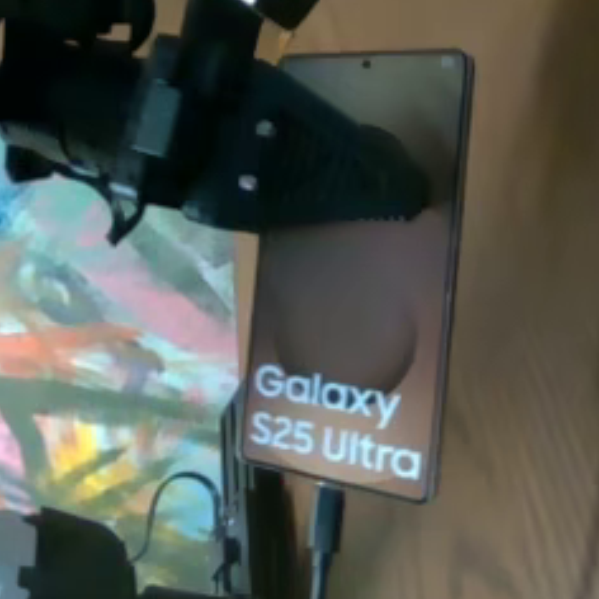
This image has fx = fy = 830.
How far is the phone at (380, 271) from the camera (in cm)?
31.0
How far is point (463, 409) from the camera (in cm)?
39.2
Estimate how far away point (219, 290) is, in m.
1.100
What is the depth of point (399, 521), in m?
0.418
